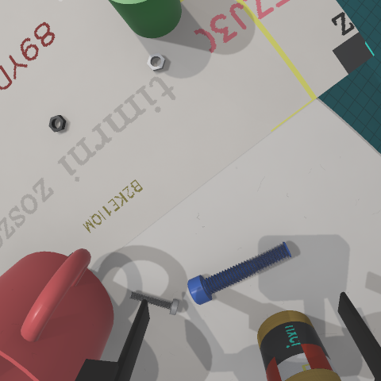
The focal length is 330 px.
Please report the distance between the fingertips and the bolt at (233, 274). In m, please. Reply in plain English. That's about 0.047 m.
